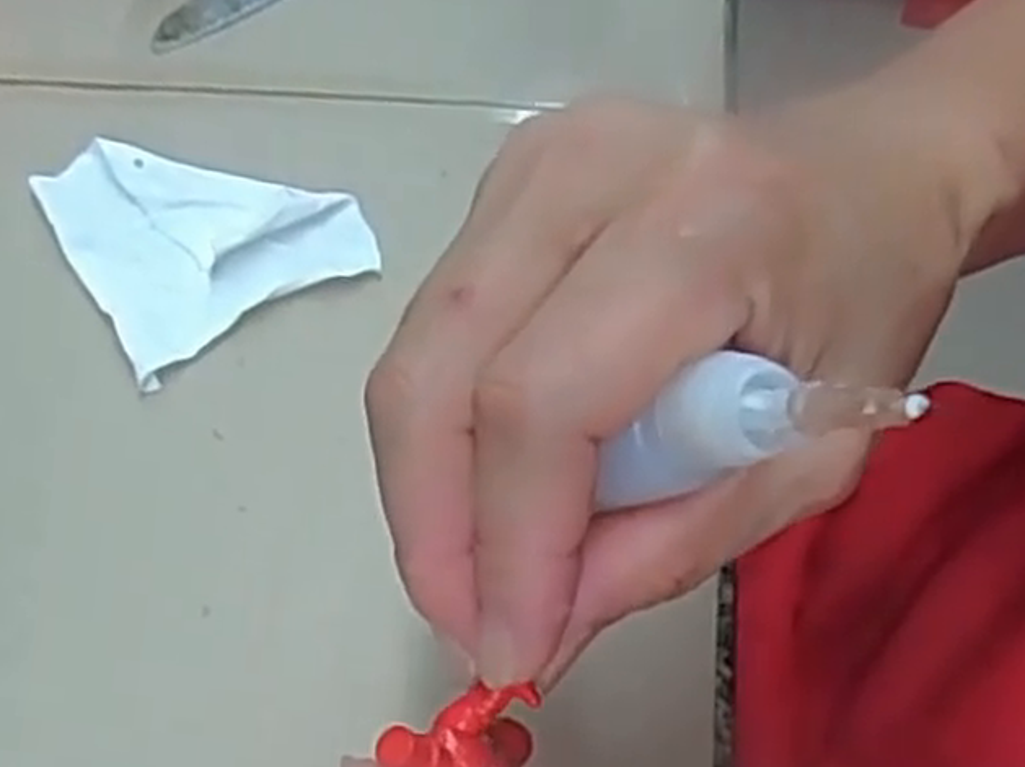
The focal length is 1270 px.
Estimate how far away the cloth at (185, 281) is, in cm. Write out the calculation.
Opposite edges: (115, 335), (360, 205)
Physical size ≈ 8.4 cm
Apparent size = √((360 - 115)² + (335 - 205)²) = 277 px
Distance from the camera = focal length × physical size / apparent size = 1270 × 8.4 / 277 = 38.5 cm
